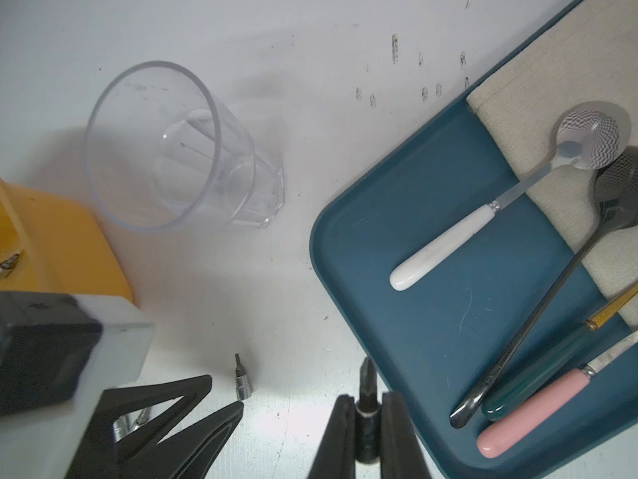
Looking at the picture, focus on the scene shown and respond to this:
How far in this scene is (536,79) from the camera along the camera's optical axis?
0.564ft

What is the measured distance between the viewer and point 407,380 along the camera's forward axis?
7.53 inches

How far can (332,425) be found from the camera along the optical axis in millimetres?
73

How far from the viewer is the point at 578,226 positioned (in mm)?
162

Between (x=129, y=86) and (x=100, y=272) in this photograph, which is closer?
(x=129, y=86)

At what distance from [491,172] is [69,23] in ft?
1.39

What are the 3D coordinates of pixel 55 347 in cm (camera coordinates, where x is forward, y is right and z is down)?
(9.2, -8.3, 3.2)

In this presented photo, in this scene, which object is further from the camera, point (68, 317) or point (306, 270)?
point (306, 270)

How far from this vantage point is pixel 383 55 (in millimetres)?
212

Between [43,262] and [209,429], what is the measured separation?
153 millimetres

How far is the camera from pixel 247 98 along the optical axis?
24.2 centimetres

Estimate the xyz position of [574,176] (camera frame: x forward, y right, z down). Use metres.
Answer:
(0.164, 0.169, -0.039)

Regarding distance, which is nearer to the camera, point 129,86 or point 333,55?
point 129,86

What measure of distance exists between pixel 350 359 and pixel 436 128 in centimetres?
17.6

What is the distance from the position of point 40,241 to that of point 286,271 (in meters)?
0.17

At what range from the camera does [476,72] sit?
0.632 ft

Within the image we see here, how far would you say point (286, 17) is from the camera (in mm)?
236

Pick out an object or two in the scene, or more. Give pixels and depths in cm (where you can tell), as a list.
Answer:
- clear cup (173, 153)
- blue board (426, 290): 19.1 cm
